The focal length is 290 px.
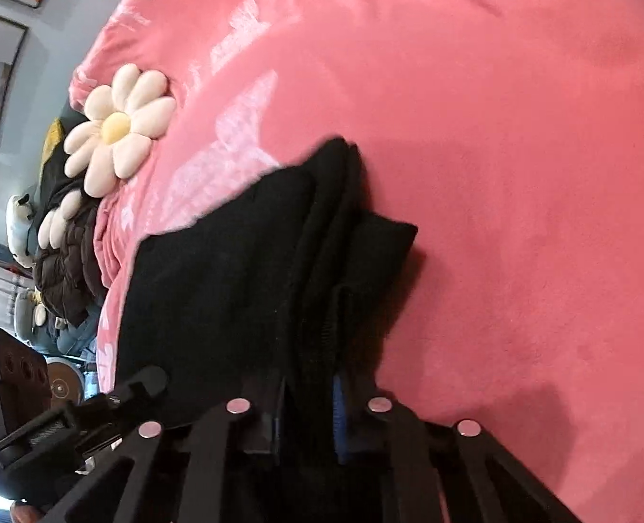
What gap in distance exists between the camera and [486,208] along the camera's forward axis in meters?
0.129

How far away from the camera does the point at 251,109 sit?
0.979ft

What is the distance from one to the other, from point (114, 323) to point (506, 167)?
2.329ft

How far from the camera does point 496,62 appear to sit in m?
0.157

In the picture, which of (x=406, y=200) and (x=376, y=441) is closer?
(x=376, y=441)

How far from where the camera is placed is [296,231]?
151 mm

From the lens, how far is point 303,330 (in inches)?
4.76

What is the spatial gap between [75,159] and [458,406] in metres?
1.221

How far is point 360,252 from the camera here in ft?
0.451

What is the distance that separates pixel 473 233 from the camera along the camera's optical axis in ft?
0.423

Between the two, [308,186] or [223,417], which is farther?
[308,186]

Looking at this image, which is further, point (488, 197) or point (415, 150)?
point (415, 150)

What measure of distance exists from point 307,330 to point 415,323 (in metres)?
0.051

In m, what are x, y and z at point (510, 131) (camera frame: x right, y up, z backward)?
(0.112, 0.078, -0.135)

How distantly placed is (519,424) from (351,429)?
0.082 meters

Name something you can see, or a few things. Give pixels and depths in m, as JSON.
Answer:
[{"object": "white daisy cushion", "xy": [119, 125], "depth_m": 0.776}]

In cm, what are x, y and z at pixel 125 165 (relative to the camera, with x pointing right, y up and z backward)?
(-60.5, 30.7, -73.1)

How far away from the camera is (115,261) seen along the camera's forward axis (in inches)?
29.13
